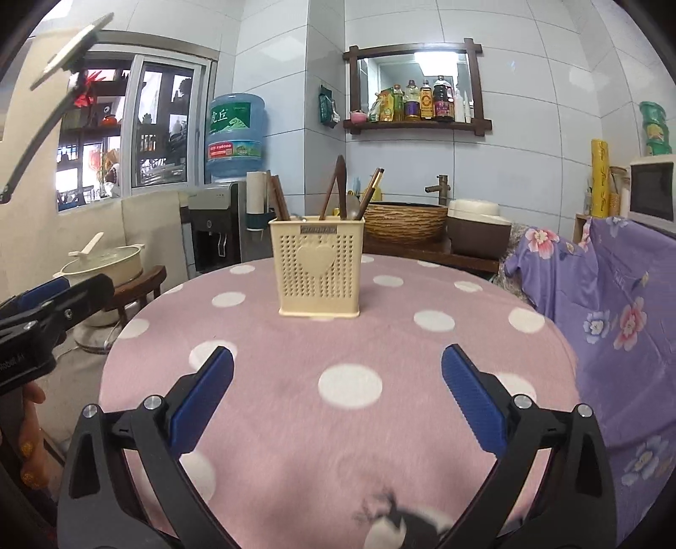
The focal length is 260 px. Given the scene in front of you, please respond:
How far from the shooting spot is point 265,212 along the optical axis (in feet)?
3.20

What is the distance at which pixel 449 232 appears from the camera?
2.713ft

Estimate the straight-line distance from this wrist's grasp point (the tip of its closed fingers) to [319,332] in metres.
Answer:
0.25

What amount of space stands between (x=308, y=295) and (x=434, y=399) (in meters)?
0.25

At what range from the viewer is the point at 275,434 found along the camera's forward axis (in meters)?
0.20

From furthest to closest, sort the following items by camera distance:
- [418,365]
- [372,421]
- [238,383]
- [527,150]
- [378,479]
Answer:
[527,150] → [418,365] → [238,383] → [372,421] → [378,479]

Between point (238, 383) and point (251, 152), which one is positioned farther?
point (251, 152)

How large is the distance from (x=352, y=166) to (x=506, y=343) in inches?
49.69

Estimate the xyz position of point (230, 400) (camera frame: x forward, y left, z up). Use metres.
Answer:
(0.232, 0.111, -0.133)

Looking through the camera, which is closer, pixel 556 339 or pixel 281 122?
pixel 556 339

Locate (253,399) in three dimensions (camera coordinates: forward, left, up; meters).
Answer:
(0.239, 0.088, -0.131)

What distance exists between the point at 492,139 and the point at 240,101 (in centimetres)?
116.6

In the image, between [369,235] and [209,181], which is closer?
[369,235]

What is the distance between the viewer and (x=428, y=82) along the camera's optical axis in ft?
3.25

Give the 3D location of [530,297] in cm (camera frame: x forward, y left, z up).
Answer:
(65.7, -61.4, -7.7)

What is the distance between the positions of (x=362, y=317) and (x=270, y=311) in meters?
0.16

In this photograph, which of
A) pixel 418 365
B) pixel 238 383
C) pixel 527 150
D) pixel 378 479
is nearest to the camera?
pixel 378 479

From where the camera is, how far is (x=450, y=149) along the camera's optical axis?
1.09m

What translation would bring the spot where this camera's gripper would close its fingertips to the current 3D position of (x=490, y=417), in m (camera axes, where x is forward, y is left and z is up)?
(-0.065, -0.049, -0.011)

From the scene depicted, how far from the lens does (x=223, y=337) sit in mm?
352

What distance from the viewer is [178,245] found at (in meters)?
1.06

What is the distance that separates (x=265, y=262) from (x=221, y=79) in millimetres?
1148

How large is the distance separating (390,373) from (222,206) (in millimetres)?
913

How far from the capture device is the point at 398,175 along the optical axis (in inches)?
49.59

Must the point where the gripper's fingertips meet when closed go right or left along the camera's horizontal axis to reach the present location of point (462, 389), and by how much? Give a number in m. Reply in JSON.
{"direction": "right", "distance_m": 0.049}

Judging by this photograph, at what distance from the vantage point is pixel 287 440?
19.1cm

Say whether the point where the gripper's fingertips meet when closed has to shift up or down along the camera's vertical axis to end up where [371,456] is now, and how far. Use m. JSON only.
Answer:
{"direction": "down", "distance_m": 0.115}
